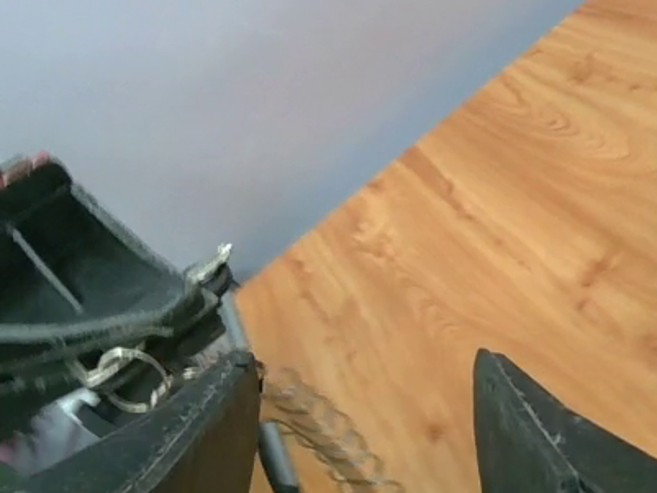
From the viewpoint of this photo, the surface at [451, 203] is 0.672 m away.
From the viewpoint of this photo, the surface at [376, 257] is 0.690 m away.
From the viewpoint of this photo, the surface at [530, 61] is 0.756 m away.
From the viewpoint of this photo, the surface at [572, 164] is 0.606 m away.
